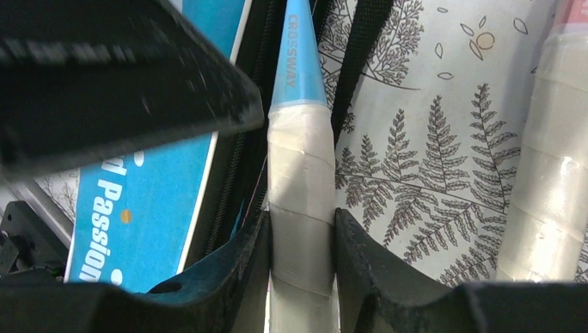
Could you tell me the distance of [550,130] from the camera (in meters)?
0.13

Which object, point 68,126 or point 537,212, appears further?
point 537,212

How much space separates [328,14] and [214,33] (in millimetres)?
61

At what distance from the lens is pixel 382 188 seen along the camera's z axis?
182 millimetres

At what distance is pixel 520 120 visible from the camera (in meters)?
0.15

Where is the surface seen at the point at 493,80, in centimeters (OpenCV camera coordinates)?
(8.7, -3.8, 15.9)

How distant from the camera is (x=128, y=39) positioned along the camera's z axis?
3.63 inches

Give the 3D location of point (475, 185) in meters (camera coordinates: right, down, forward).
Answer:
(0.081, 0.008, 0.163)

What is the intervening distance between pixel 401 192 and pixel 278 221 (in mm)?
73

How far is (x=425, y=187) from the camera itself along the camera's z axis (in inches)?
6.80

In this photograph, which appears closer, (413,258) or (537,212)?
(537,212)

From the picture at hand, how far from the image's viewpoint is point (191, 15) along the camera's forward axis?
0.19 metres

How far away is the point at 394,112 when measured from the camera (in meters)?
0.18

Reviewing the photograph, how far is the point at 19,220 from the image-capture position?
32.1cm

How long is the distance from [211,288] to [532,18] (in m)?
0.17

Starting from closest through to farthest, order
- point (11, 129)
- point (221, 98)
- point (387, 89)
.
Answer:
point (11, 129) → point (221, 98) → point (387, 89)

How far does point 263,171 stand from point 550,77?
0.13 meters

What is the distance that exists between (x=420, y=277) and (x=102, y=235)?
0.22 meters

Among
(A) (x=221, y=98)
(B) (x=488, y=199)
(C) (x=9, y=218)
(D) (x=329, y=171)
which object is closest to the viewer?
(A) (x=221, y=98)

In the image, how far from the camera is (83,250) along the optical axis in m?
0.25

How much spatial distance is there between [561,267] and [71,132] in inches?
6.13

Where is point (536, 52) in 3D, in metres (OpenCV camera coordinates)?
(0.102, -0.048, 0.152)

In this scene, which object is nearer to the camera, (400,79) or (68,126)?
(68,126)
